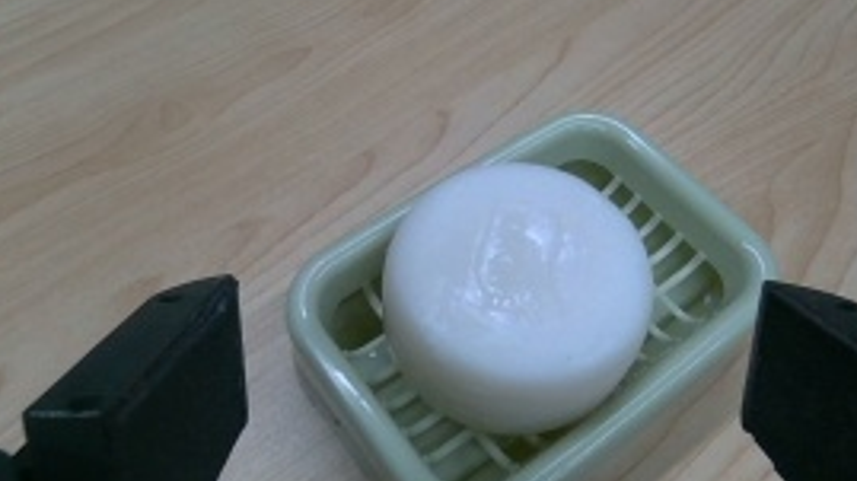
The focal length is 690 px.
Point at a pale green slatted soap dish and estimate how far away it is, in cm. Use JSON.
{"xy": [689, 336], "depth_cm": 18.0}
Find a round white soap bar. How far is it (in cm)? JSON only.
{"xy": [517, 291], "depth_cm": 15.7}
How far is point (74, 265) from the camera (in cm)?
21.6
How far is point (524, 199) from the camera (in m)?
0.170
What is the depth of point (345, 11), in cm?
28.0
